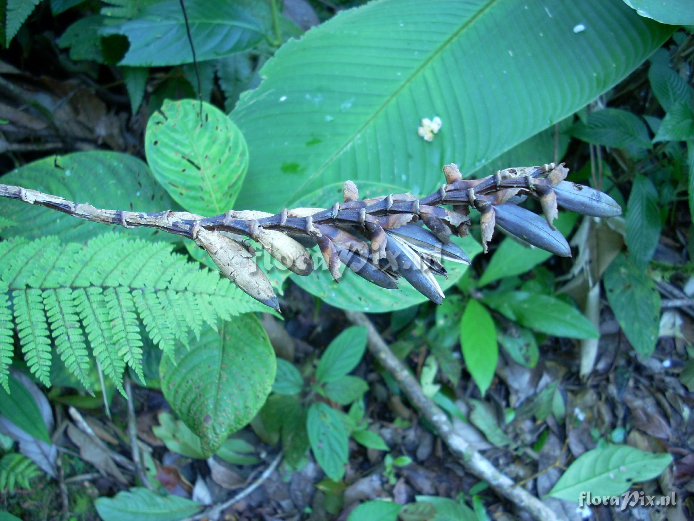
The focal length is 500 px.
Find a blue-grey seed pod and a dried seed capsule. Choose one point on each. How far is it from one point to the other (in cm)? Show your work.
Blue-grey seed pod: pixel (531, 228), depth: about 14.3 cm
Dried seed capsule: pixel (237, 266), depth: about 14.9 cm
Gap across the image: about 8.7 cm
Depth gap = 14.9 - 14.3 = 0.6 cm
Total distance = sqrt(gap across the image^2 + depth gap^2) = sqrt(8.7^2 + 0.6^2) = 8.7 cm
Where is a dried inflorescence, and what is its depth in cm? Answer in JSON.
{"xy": [411, 226], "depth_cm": 14.7}
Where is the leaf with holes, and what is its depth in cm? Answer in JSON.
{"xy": [220, 379], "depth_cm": 25.6}
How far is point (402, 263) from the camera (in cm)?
14.5
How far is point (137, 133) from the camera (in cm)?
37.3
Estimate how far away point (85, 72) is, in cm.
36.3
